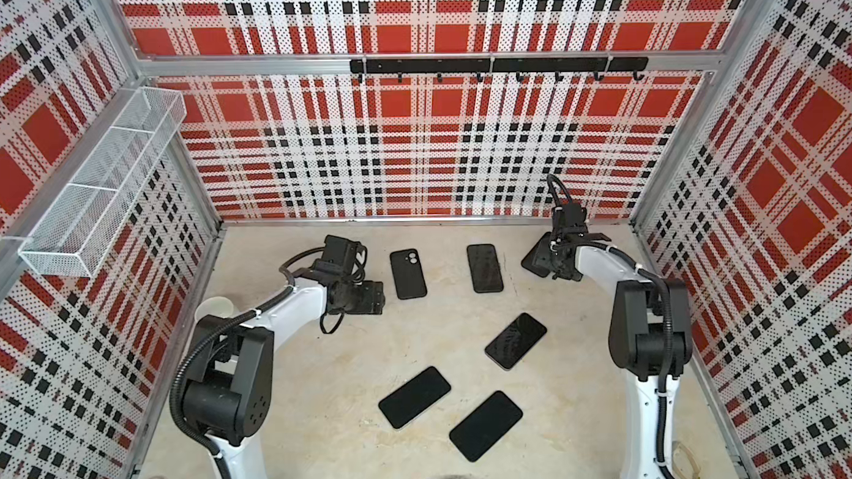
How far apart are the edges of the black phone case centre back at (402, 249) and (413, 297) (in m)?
0.144
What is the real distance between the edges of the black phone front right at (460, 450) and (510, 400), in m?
0.142
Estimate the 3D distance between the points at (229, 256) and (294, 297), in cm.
61.8
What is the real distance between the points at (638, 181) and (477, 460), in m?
0.828
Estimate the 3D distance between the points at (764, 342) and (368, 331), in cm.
77.9
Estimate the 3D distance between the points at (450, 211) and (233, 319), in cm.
83.2
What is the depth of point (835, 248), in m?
0.700
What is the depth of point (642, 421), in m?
0.631
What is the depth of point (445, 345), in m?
0.991
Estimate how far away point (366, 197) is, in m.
1.245
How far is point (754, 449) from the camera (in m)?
0.877
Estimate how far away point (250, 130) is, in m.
1.052
